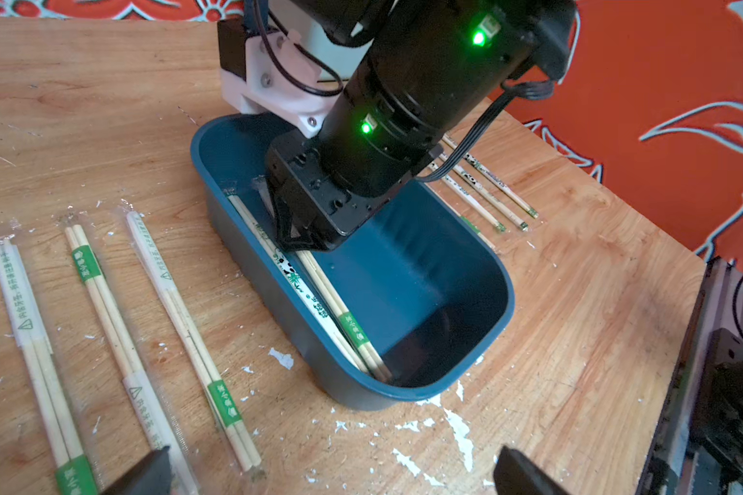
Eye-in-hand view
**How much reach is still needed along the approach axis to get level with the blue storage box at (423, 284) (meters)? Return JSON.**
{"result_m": 0.203}

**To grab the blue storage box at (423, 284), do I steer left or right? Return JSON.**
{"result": "right"}

